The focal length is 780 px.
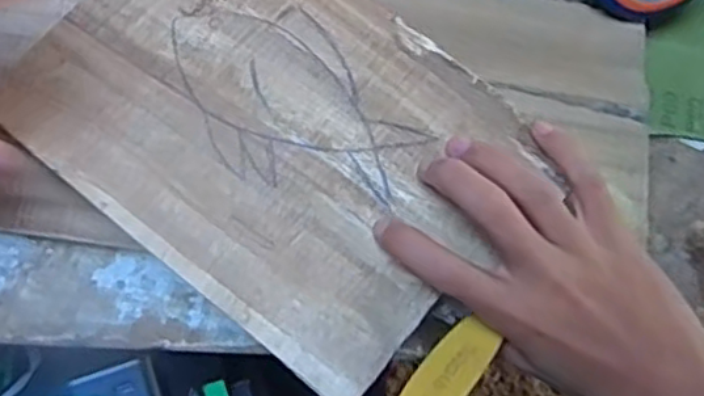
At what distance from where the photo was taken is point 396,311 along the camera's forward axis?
34.3 cm

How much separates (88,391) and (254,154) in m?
0.18

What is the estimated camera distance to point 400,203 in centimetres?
35.3

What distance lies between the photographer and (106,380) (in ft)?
1.43

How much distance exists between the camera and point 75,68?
1.151ft

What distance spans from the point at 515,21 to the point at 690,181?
4.75 inches

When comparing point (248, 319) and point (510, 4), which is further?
point (510, 4)

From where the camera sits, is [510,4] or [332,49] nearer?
[332,49]

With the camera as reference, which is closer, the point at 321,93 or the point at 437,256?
the point at 437,256

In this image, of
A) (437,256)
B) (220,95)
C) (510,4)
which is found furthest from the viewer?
(510,4)

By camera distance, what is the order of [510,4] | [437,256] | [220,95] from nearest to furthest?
1. [437,256]
2. [220,95]
3. [510,4]

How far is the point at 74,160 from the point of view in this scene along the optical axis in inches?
13.46

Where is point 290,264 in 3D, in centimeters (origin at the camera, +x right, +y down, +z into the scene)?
(-2.7, 2.9, 34.2)

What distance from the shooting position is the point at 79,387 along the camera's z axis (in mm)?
431

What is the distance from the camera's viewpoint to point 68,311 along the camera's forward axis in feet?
1.23

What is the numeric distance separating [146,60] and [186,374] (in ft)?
0.62

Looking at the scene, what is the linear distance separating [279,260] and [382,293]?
0.05m

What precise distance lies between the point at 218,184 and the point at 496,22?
0.583 ft

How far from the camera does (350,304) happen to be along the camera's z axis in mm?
341

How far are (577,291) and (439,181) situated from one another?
0.07 metres

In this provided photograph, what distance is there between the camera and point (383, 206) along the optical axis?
0.35 meters

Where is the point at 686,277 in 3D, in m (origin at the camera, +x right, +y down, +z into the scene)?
(0.165, 0.038, 0.425)

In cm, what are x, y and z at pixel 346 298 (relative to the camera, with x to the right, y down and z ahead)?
(-0.3, 4.2, 34.2)
